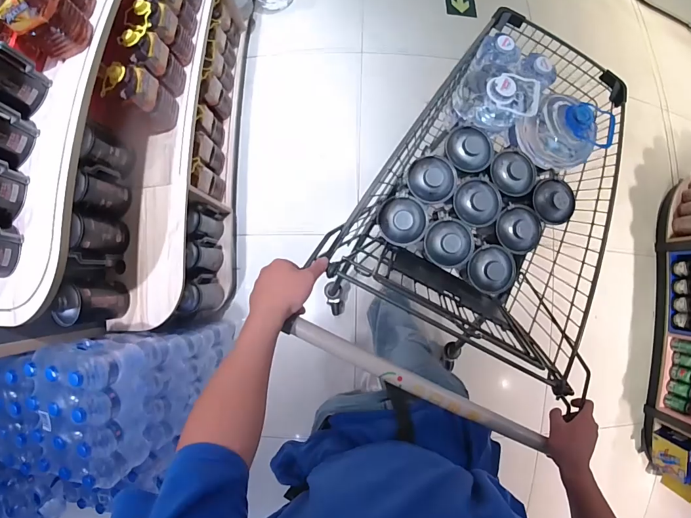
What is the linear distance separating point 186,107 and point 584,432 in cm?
118.9

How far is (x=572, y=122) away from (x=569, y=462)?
24.92 inches

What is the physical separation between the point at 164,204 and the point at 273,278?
0.641 meters

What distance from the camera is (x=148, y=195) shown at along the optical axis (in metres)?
1.007

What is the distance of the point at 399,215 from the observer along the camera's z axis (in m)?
0.817

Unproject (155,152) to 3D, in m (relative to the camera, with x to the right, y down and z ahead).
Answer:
(-0.525, -0.311, 1.016)

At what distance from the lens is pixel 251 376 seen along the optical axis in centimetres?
41.5

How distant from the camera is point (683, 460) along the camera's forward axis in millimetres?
1059

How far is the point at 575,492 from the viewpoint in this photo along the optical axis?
0.434 metres

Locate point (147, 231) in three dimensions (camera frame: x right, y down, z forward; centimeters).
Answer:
(-53.6, -8.9, 100.3)

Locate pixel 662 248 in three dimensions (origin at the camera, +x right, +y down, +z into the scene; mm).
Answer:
(1390, -106, 1386)

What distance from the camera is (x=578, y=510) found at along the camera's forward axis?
0.416 m

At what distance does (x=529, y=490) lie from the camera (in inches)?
55.07

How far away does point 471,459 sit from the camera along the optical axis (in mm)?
530

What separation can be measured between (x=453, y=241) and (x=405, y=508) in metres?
0.566

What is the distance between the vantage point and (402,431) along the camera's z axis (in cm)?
56.0

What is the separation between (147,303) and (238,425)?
0.742 meters

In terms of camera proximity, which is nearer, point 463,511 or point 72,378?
point 463,511

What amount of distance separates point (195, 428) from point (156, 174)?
2.794 feet
